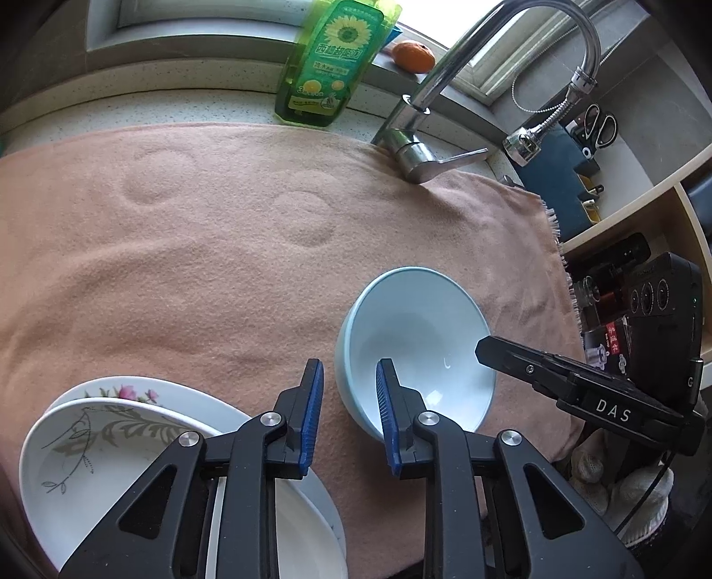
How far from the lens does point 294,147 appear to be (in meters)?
0.234

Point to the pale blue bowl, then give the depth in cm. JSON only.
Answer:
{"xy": [417, 338], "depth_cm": 18.1}

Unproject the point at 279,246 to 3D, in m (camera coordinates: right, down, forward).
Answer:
(-0.051, -0.036, 0.188)

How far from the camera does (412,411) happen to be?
8.4cm

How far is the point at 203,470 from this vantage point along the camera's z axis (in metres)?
0.060

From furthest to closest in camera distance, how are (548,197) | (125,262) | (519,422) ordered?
1. (548,197)
2. (519,422)
3. (125,262)

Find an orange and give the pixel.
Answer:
[411,55]

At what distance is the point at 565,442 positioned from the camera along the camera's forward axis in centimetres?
28.0

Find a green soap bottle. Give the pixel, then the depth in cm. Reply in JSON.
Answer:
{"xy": [330, 66], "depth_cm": 22.1}

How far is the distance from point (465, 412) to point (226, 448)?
143 millimetres

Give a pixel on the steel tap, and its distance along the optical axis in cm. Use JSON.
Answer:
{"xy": [414, 152], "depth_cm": 25.3}

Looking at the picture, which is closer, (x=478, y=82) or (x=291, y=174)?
(x=291, y=174)

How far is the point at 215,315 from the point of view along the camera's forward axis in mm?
153

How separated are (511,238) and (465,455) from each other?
376mm

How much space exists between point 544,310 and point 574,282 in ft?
0.575

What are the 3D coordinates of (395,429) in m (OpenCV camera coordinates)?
(0.014, 0.040, 0.076)

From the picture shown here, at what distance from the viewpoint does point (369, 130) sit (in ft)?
1.168

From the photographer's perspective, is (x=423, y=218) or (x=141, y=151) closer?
(x=141, y=151)

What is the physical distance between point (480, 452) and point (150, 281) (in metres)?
0.191

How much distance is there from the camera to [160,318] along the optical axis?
13.7 centimetres

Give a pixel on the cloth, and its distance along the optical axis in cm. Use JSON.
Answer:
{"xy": [201, 267], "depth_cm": 15.8}

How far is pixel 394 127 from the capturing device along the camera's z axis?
10.31 inches
